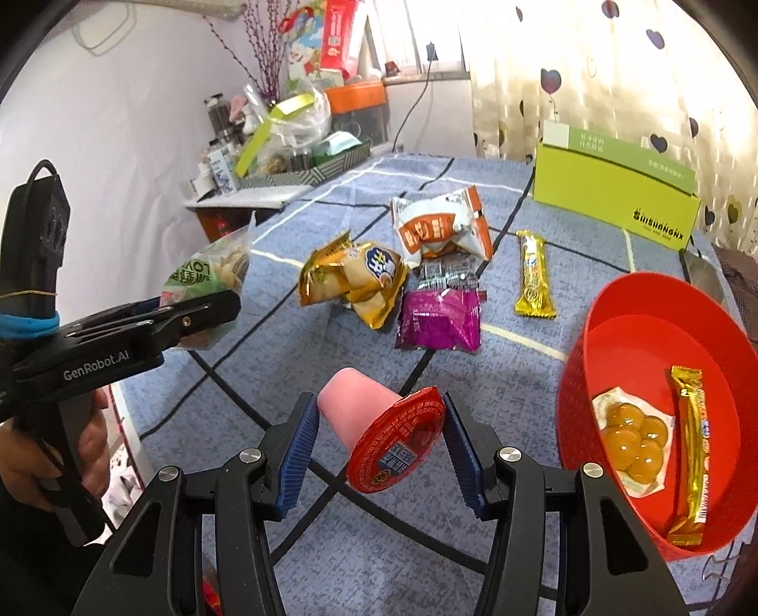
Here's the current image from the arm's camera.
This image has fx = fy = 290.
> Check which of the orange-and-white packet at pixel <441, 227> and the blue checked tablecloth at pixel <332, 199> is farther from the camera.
blue checked tablecloth
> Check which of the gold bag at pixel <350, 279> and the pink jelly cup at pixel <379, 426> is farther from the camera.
gold bag
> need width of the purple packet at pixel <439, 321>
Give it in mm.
58
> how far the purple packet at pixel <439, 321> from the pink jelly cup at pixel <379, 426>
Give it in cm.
12.4
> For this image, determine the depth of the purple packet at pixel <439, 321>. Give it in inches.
7.8
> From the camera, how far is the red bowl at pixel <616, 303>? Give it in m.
0.178
